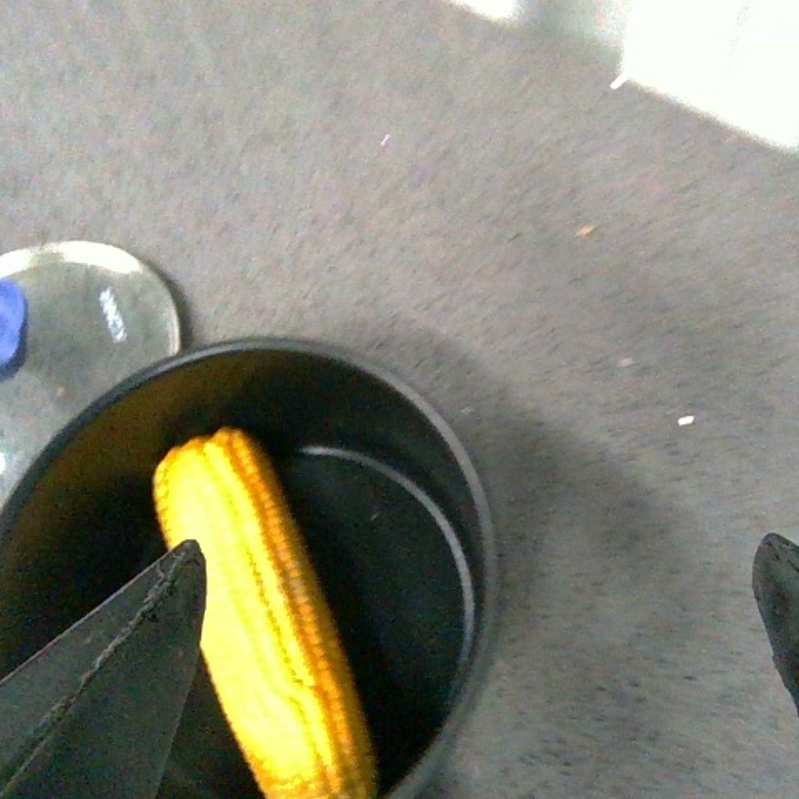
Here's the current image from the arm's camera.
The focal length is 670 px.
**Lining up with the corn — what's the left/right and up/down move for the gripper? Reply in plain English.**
Slide 6.1cm to the left and 12.1cm down.

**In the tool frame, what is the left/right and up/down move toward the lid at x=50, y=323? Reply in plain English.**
The sideways and vertical offset from the gripper's axis to the lid at x=50, y=323 is 21.3cm to the left and 7.1cm down.

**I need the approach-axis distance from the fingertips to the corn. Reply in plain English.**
8.1cm.

